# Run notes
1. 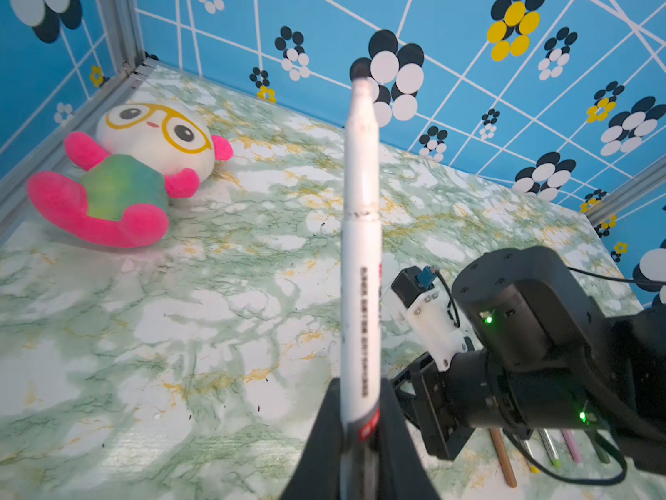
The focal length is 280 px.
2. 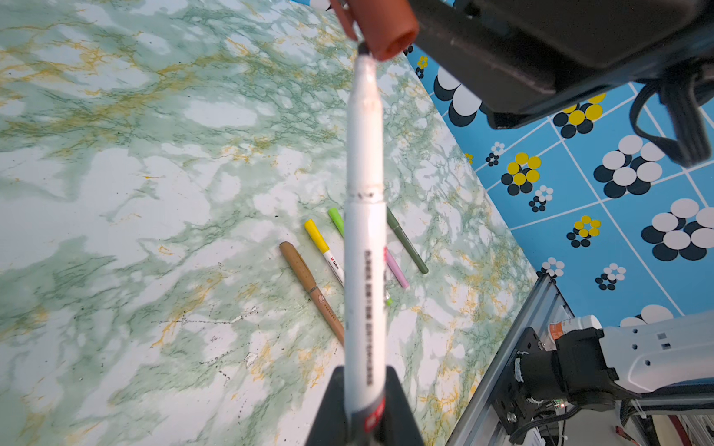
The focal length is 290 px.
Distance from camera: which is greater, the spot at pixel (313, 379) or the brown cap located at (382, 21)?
spot at pixel (313, 379)

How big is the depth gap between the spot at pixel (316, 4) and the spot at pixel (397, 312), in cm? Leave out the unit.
22.7

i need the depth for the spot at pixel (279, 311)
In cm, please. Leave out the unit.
30.4

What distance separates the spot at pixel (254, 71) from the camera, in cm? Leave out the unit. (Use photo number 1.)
54.4

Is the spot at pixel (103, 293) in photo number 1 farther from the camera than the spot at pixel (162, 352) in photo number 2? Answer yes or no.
yes

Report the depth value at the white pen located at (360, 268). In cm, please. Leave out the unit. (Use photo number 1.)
6.9

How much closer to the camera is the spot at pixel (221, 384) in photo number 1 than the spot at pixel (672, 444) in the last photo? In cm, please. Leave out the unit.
34.5

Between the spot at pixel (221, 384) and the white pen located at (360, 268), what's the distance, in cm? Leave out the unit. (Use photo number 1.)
28.2

